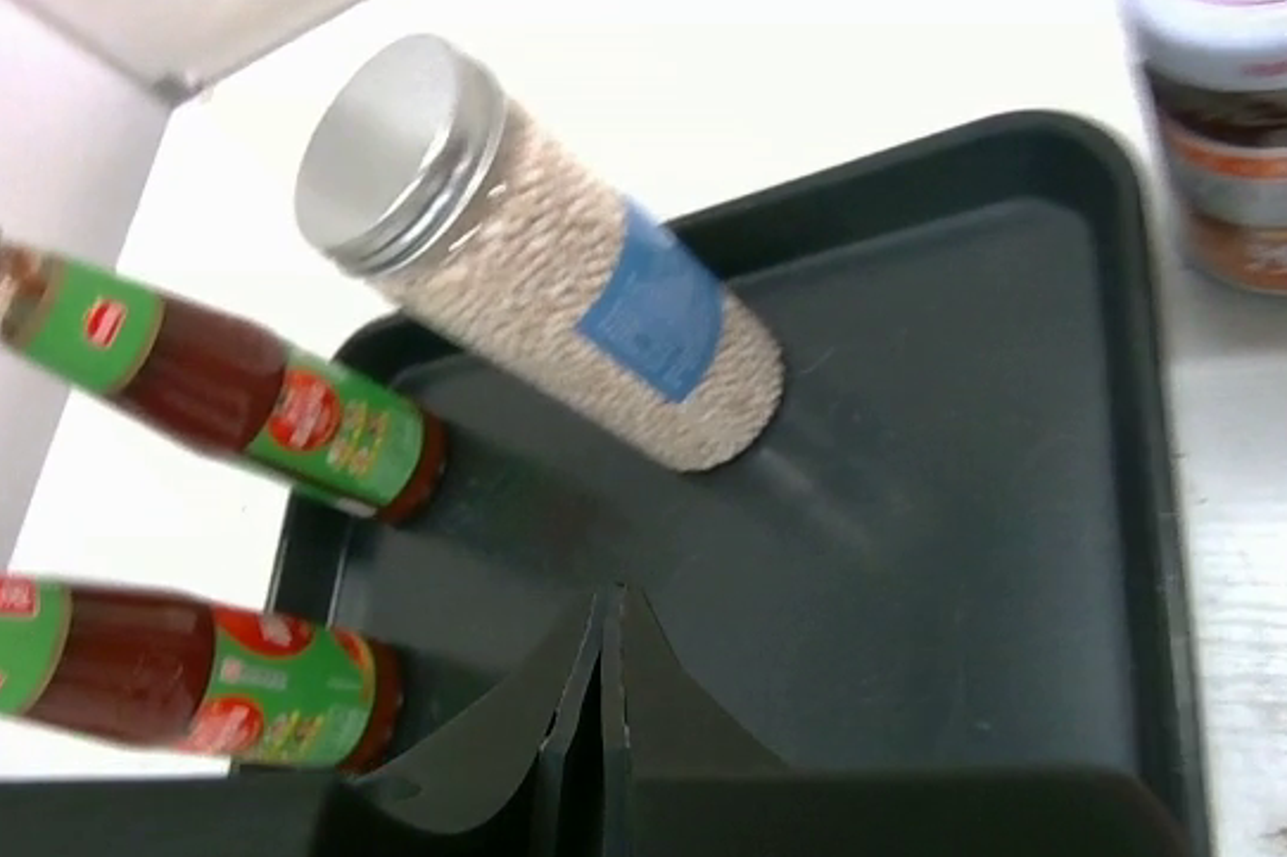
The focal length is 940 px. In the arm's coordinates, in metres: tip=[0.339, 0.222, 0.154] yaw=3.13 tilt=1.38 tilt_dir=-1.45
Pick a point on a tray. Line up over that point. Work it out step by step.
Tray: at (927, 580)
Going straight down, the gripper lands at: (919, 742)
Offset right in the picture ≈ 0.010 m
Offset up in the picture ≈ 0.043 m
Picture right, in the arm's axes = (cos(yaw), sin(yaw)) = (cos(3.13), sin(3.13)) = (-1.000, 0.012)
Picture up, in the arm's axes = (-sin(yaw), cos(yaw)) = (-0.012, -1.000)
Move = offset right * picture right + offset up * picture up = 0.010 * (-1.000, 0.012) + 0.043 * (-0.012, -1.000) = (-0.011, -0.043) m
Target = tip + move = (0.339, 0.222) + (-0.011, -0.043) = (0.328, 0.179) m
Length of the move = sqrt((-0.011)^2 + (-0.043)^2) = 0.044 m
Lined up already (within 0.02 m)? 0.044 >= 0.02, so no
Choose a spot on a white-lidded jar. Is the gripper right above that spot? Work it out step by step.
White-lidded jar: at (435, 193)
Going straight down, the gripper lands at: (919, 742)
Offset right in the picture ≈ -0.034 m
Offset up in the picture ≈ 0.097 m
Picture right, in the arm's axes = (cos(yaw), sin(yaw)) = (cos(3.13), sin(3.13)) = (-1.000, 0.012)
Picture up, in the arm's axes = (-sin(yaw), cos(yaw)) = (-0.012, -1.000)
Move = offset right * picture right + offset up * picture up = -0.034 * (-1.000, 0.012) + 0.097 * (-0.012, -1.000) = (0.033, -0.097) m
Target = tip + move = (0.339, 0.222) + (0.033, -0.097) = (0.372, 0.125) m
Length of the move = sqrt(0.033^2 + (-0.097)^2) = 0.102 m
Lined up (within 0.02 m)? 0.102 >= 0.02, so no
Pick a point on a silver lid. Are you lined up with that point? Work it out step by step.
Silver lid: at (404, 145)
Going straight down, the gripper lands at: (919, 742)
Offset right in the picture ≈ -0.040 m
Offset up in the picture ≈ 0.110 m
Picture right, in the arm's axes = (cos(yaw), sin(yaw)) = (cos(3.13), sin(3.13)) = (-1.000, 0.012)
Picture up, in the arm's axes = (-sin(yaw), cos(yaw)) = (-0.012, -1.000)
Move = offset right * picture right + offset up * picture up = -0.040 * (-1.000, 0.012) + 0.110 * (-0.012, -1.000) = (0.039, -0.110) m
Target = tip + move = (0.339, 0.222) + (0.039, -0.110) = (0.378, 0.112) m
Length of the move = sqrt(0.039^2 + (-0.110)^2) = 0.117 m
Lined up (within 0.02 m)? 0.117 >= 0.02, so no
